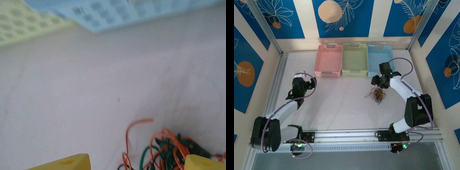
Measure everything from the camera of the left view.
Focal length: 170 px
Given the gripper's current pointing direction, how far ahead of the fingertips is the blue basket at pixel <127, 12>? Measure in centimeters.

9.2

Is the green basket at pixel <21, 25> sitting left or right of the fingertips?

left

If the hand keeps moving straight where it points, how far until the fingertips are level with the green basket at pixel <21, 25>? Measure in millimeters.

107

